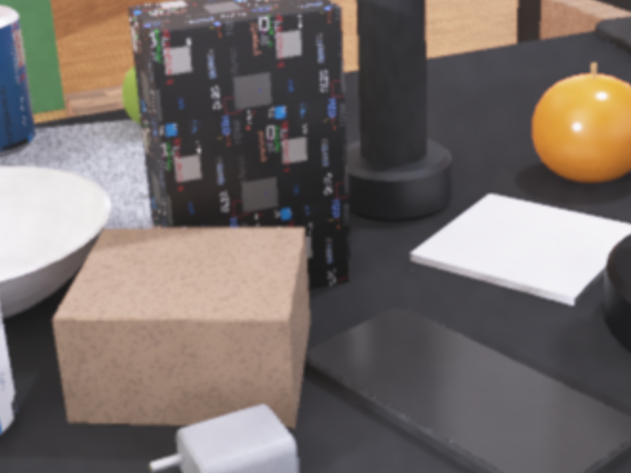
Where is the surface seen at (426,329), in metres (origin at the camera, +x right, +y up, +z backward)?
(0.057, -0.048, -0.580)

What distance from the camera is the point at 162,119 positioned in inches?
22.27

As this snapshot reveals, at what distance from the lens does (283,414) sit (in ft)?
1.691

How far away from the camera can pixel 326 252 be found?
633mm

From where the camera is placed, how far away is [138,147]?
0.860 m

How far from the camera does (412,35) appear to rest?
68.0cm

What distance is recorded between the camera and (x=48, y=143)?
2.878 ft

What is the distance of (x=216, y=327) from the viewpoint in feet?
1.631

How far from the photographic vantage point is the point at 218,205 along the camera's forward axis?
59.7 cm

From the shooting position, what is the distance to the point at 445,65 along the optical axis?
1.021 metres
